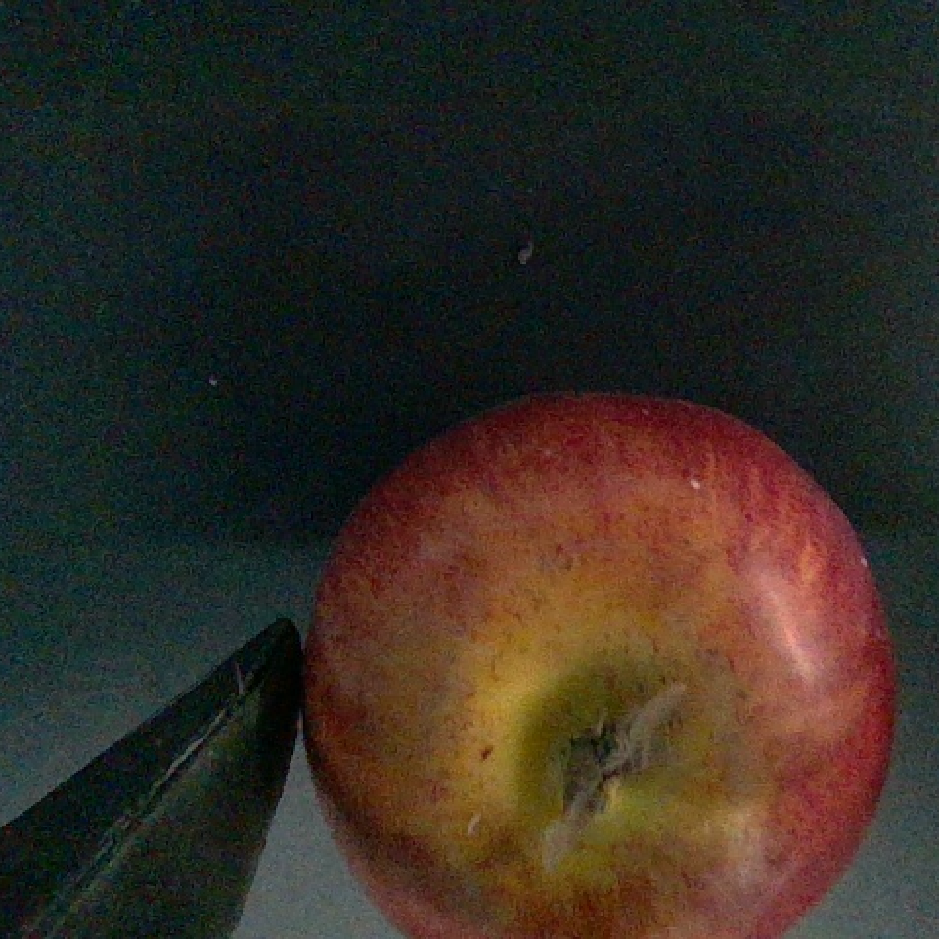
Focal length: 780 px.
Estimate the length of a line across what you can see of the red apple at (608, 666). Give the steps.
Physical size ≈ 6.2 cm
Edges: (306, 666), (893, 666)
Size in the image = 893 - 306 = 587 px
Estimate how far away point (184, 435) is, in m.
0.130
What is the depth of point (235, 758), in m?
0.081
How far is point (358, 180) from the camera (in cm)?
13.0
